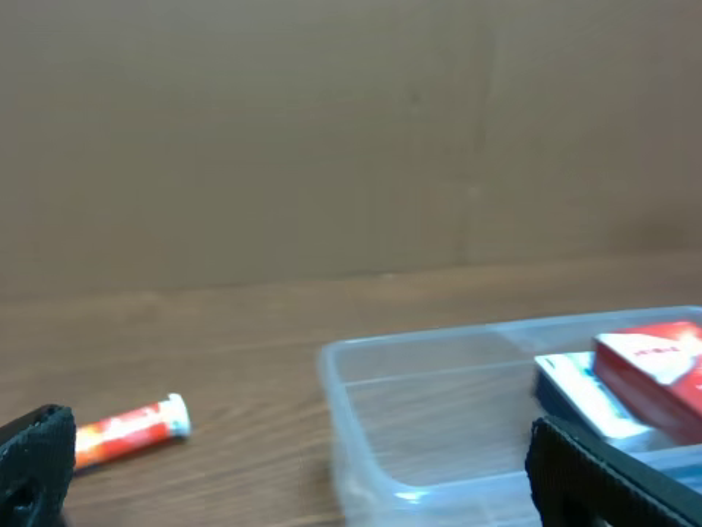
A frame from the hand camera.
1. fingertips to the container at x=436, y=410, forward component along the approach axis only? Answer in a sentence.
Counting only the direction the gripper points, the container at x=436, y=410 is ahead of the jaw tips by 20.9 cm.
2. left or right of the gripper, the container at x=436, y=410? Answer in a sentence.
For alignment with the container at x=436, y=410, the direction of travel is right.
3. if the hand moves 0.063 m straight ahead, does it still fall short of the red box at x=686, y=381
Yes.
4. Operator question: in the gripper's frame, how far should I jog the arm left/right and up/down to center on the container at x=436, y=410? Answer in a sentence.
To center the container at x=436, y=410 on the tool axis, the gripper moves 10.5 cm right and 18.9 cm down.
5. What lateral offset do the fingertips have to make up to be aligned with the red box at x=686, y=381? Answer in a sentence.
To line the gripper up with the red box at x=686, y=381, it needs to move 22.5 cm right.
